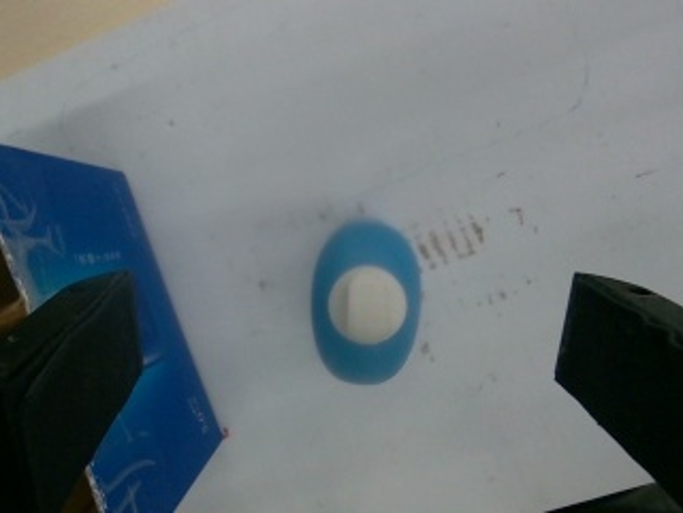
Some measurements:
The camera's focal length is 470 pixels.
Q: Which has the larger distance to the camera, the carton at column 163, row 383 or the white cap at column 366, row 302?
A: carton
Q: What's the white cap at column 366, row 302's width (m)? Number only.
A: 0.032
